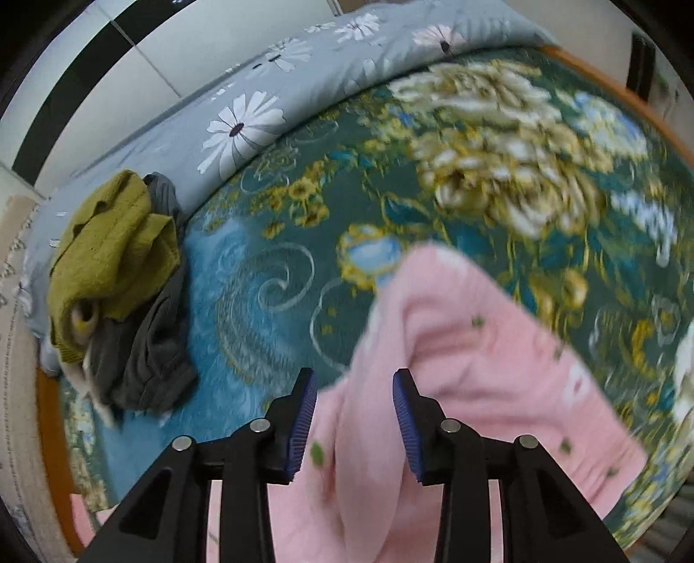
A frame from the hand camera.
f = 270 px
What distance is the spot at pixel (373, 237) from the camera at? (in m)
Somewhere near 0.264 m.
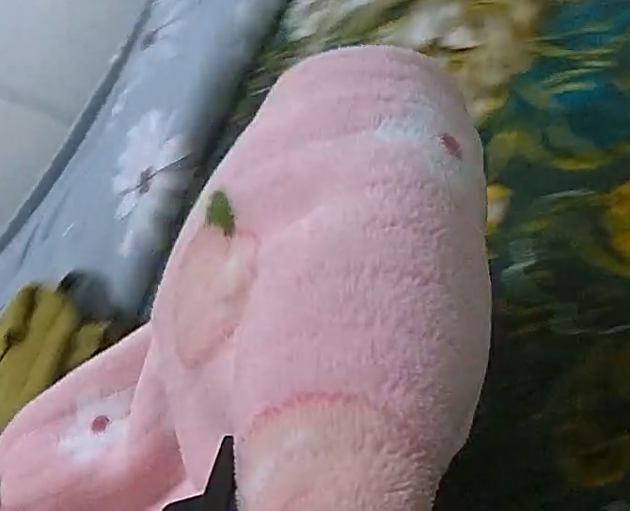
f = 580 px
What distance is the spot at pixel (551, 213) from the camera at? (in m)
Somewhere near 0.263 m.
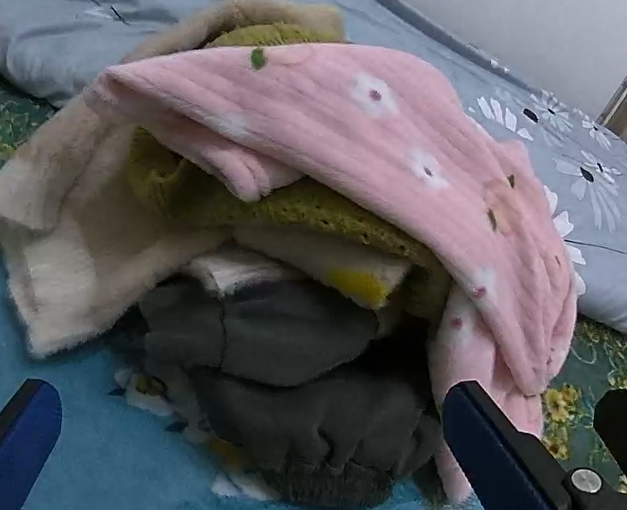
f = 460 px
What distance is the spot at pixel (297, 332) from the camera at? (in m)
Somewhere near 0.275 m.
